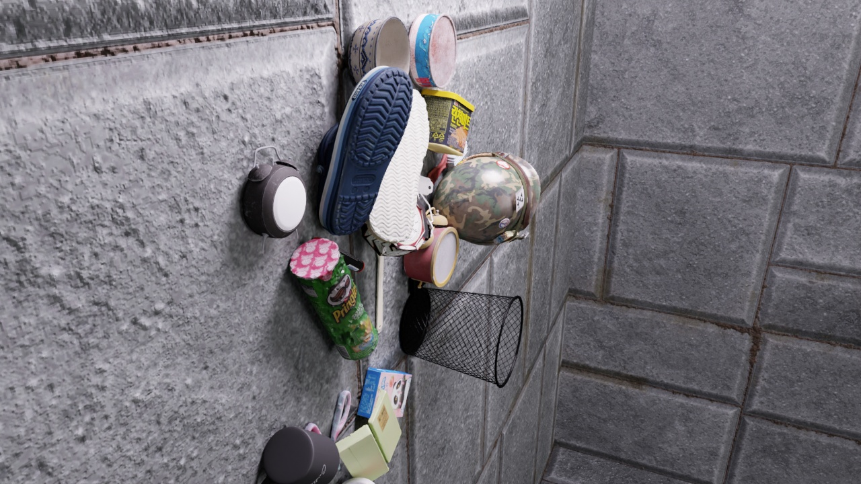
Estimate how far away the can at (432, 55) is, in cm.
111.7
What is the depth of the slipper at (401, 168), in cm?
98.3
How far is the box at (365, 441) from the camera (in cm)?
110.4
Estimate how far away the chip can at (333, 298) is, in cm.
91.5
